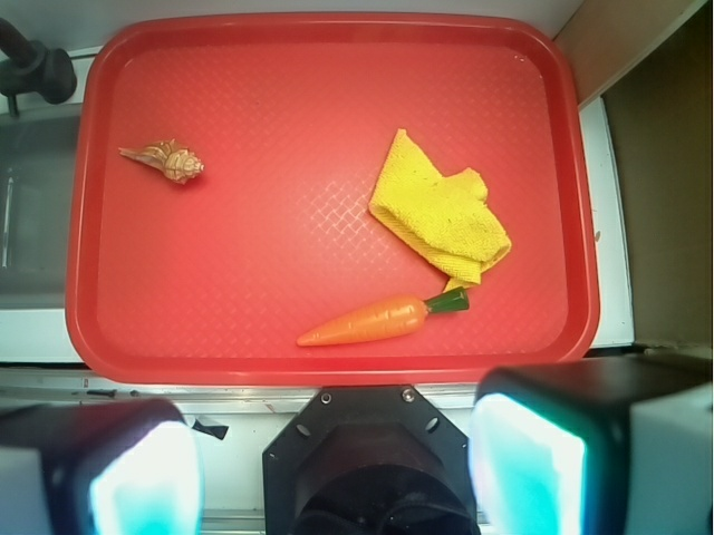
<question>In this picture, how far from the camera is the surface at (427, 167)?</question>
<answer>~26.6 centimeters.</answer>
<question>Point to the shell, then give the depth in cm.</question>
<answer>(167, 163), 26.7 centimeters</answer>
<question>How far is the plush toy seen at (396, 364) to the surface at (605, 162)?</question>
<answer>No plush toy visible.</answer>
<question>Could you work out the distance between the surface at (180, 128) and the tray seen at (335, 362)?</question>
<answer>~22.8 centimeters.</answer>
